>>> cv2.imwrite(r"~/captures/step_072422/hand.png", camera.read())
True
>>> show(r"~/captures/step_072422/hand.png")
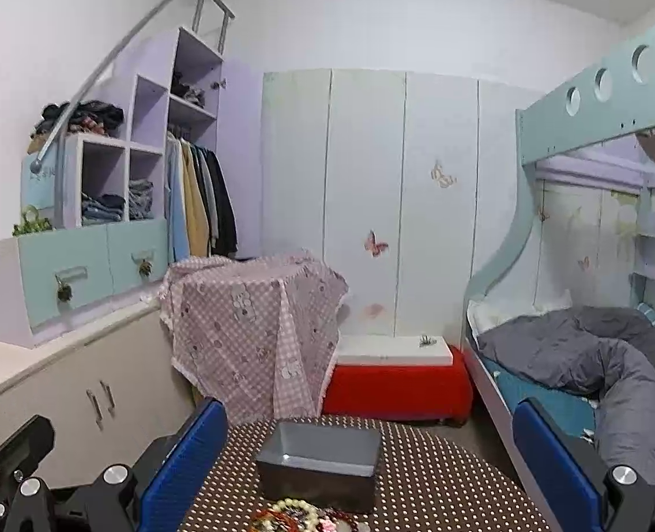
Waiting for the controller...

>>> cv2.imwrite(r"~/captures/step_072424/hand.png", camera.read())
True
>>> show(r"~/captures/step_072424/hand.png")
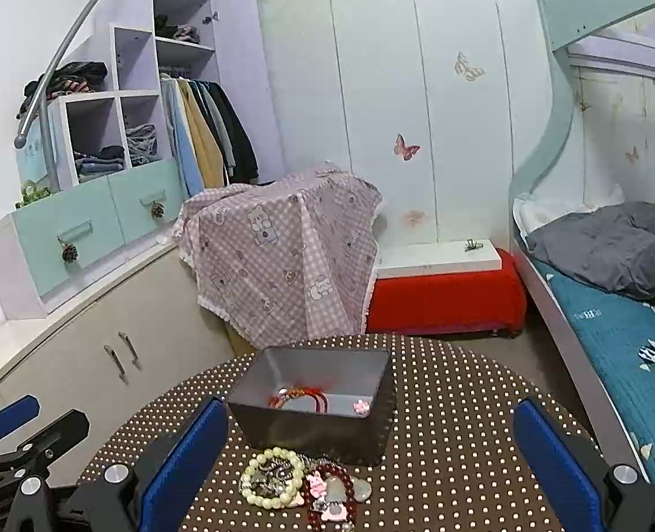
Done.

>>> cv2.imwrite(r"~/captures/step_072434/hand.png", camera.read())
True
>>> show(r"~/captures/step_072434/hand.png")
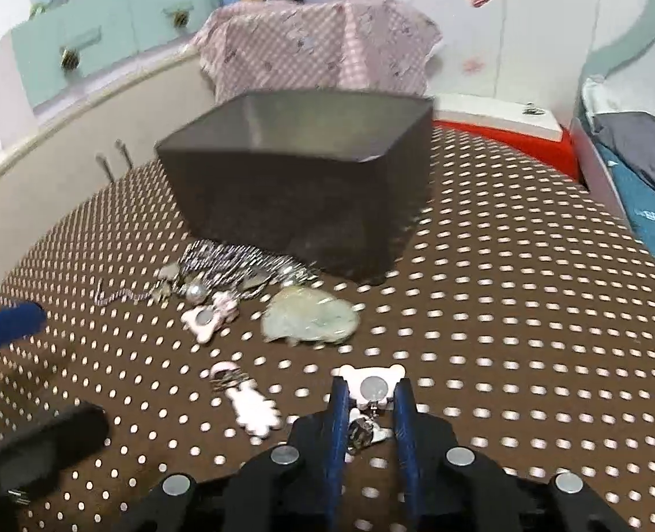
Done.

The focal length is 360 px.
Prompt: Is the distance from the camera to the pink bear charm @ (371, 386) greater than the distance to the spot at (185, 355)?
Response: no

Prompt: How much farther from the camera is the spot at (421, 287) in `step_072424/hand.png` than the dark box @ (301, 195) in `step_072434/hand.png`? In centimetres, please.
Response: 132.3

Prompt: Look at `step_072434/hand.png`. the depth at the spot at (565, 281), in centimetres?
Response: 16.0

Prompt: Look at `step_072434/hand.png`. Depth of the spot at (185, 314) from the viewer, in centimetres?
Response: 16.9

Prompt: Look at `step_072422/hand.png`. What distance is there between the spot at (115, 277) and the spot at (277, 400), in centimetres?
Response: 69.7

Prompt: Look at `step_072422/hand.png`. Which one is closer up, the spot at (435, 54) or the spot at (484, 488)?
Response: spot at (484, 488)

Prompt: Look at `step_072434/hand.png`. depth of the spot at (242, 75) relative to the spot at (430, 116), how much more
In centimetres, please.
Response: 81.0

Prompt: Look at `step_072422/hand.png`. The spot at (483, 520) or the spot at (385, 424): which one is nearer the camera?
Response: spot at (483, 520)

